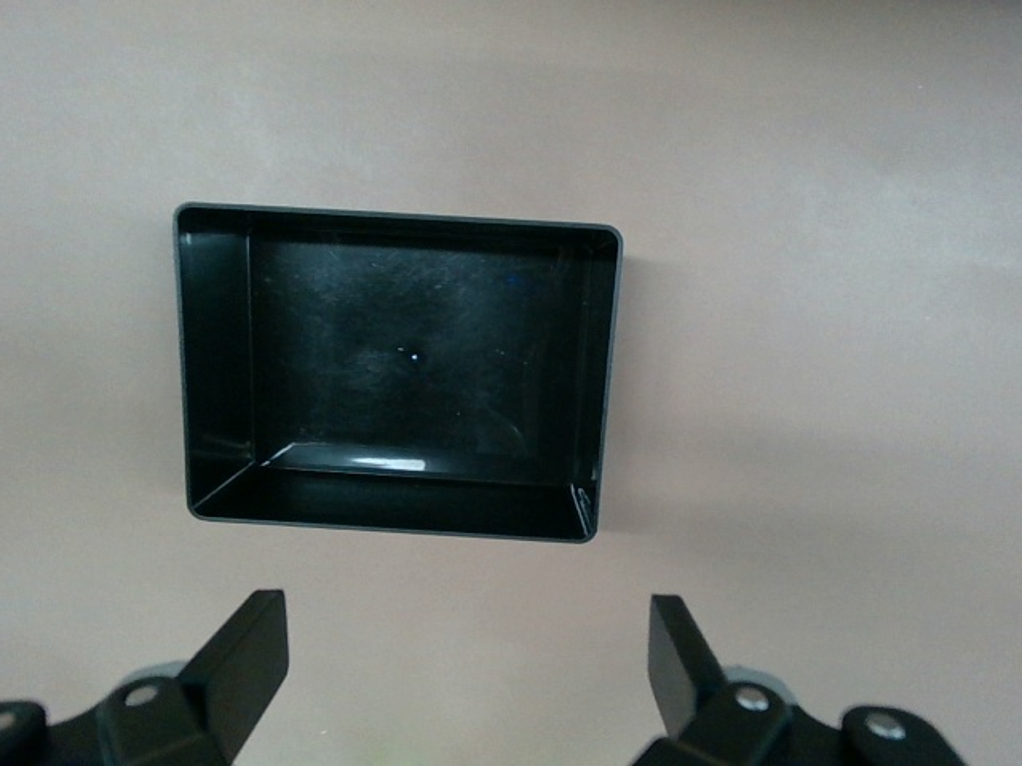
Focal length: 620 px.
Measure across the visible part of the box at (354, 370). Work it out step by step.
True size ~ 33.2 cm
Edge pixels: (182, 361), (606, 384)
Apparent size = sqrt((606 - 182)**2 + (384 - 361)**2) = 425 px
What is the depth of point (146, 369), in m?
0.561
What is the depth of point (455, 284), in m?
0.537
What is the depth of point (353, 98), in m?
0.513
